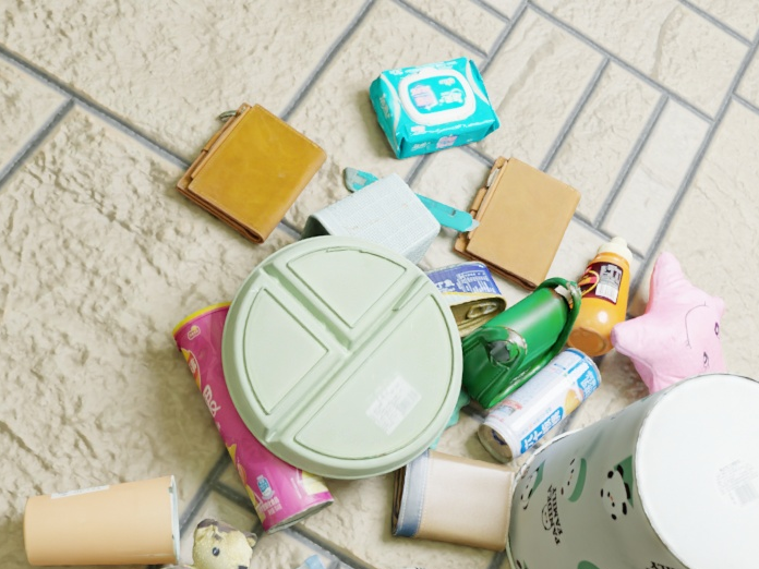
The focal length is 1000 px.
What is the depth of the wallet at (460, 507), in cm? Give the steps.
Opposite edges: (394, 490), (510, 508)
Real size ≈ 11.4 cm
Apparent size = √((510 - 394)² + (508 - 490)²) = 117 px
Depth = focal length · real size / apparent size = 1000 · 11.4 / 117 = 97.4 cm
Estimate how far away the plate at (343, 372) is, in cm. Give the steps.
Opposite edges: (341, 236), (341, 479)
Real size ≈ 22.2 cm
Apparent size = 479 - 236 = 243 px
Depth = focal length · real size / apparent size = 1000 · 22.2 / 243 = 91.4 cm
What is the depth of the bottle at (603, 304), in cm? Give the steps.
Opposite edges: (612, 237), (591, 357)
Real size ≈ 13.2 cm
Apparent size = √((612 - 591)² + (357 - 237)²) = 122 px
Depth = focal length · real size / apparent size = 1000 · 13.2 / 122 = 108.2 cm
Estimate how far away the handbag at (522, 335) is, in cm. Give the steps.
Opposite edges: (462, 384), (581, 296)
Real size ≈ 14.7 cm
Apparent size = √((581 - 462)² + (384 - 296)²) = 148 px
Depth = focal length · real size / apparent size = 1000 · 14.7 / 148 = 99.3 cm
